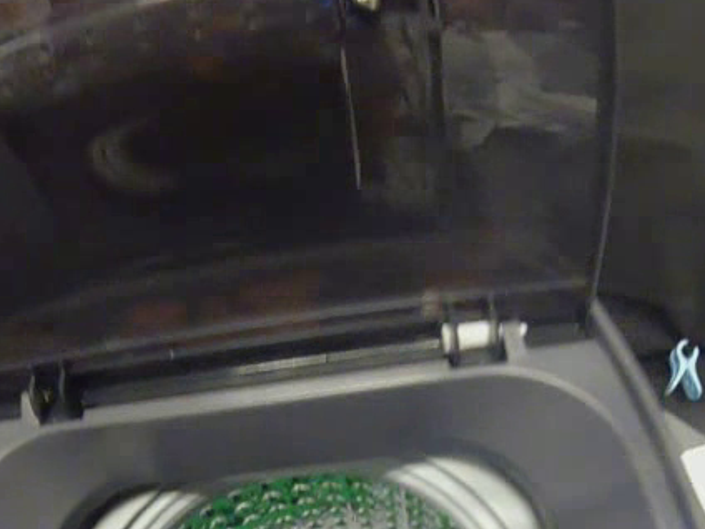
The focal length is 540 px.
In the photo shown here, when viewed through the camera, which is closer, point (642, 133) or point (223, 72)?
point (223, 72)

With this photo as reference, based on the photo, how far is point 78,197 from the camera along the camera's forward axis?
25.0 cm

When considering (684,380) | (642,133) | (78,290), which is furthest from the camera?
(684,380)

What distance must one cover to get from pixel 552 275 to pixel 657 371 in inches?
38.61

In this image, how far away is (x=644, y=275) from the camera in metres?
0.905

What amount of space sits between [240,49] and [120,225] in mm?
117

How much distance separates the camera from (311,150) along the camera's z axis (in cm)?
24.9

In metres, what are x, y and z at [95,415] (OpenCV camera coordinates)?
(-0.156, 0.096, 0.289)

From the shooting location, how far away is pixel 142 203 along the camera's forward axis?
10.10 inches

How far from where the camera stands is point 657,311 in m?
0.949

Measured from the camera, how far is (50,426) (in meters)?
0.281

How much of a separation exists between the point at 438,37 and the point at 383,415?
225 millimetres

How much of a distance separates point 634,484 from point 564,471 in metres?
0.053

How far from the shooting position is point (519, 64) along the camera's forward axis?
0.742 feet

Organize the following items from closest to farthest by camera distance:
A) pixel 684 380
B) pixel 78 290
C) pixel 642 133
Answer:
pixel 78 290
pixel 642 133
pixel 684 380

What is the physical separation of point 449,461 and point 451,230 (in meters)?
0.158

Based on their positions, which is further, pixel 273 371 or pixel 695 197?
pixel 695 197

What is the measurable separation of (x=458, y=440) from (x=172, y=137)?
9.67 inches

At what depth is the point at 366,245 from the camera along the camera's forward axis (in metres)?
0.279

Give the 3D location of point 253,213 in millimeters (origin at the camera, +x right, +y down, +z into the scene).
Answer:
(-48, -30, 265)

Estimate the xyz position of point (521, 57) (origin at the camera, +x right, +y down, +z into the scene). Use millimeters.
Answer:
(74, -112, 224)

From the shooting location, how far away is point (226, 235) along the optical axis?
0.888ft

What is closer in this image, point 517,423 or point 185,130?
point 185,130
